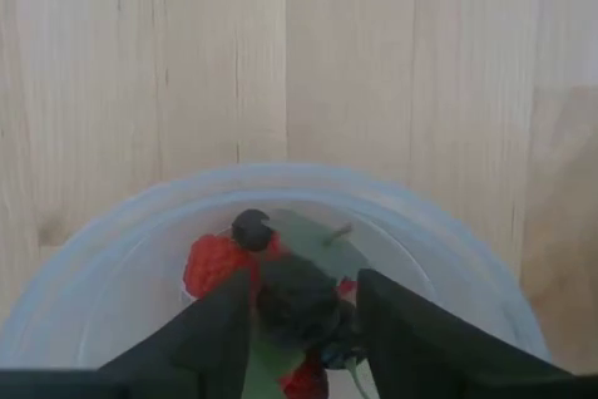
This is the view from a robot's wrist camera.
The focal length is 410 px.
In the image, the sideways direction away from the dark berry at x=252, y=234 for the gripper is right.
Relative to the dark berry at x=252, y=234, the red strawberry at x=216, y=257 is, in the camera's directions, 1.2cm left, 0.8cm down and 0.1cm back.
